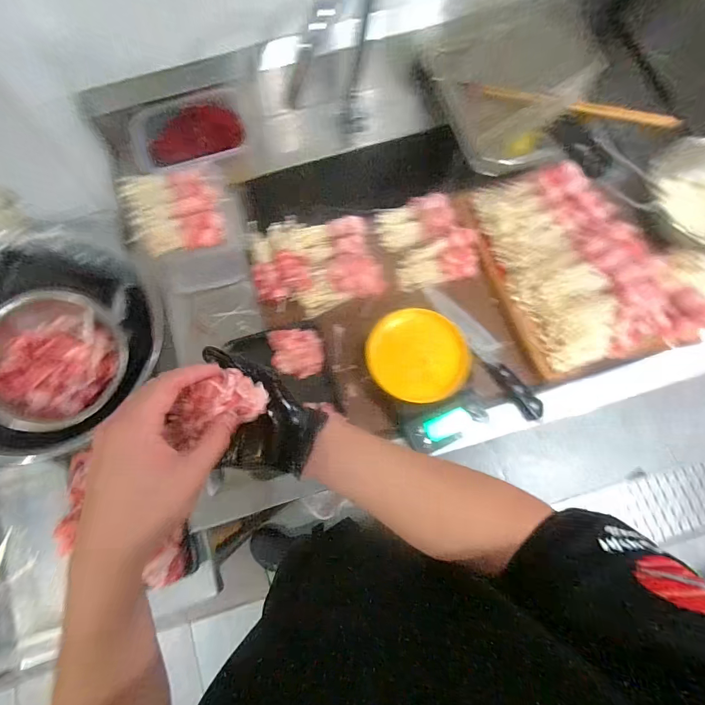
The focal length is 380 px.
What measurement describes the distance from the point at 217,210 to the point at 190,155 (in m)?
0.203

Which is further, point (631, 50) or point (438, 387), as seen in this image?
point (631, 50)

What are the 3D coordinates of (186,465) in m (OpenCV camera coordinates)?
(-0.122, 0.084, 0.267)

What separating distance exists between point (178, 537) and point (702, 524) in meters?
1.743

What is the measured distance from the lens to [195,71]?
67.4 centimetres

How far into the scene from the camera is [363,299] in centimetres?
66.0

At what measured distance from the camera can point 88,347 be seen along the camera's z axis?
549mm

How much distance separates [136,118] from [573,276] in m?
0.754

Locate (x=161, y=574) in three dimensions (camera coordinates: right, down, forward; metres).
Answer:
(-0.269, 0.314, 0.500)

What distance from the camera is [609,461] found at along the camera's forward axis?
1408mm

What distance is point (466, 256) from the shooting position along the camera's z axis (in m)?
0.652

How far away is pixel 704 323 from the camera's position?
66.0 centimetres

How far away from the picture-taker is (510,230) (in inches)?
26.45

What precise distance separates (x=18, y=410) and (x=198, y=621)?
0.401 metres

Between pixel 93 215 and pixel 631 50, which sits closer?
pixel 93 215

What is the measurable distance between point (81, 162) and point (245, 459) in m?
0.568

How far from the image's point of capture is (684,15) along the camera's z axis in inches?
30.59

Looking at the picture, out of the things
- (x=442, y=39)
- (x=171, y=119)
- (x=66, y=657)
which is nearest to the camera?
(x=66, y=657)

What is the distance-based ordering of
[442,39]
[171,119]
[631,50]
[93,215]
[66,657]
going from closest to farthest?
[66,657], [93,215], [171,119], [442,39], [631,50]

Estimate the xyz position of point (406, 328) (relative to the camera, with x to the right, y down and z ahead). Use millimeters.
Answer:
(78, -32, 583)

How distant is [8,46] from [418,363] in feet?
2.218

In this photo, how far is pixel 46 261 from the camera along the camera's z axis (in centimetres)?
56.1

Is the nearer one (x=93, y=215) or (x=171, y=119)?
(x=93, y=215)
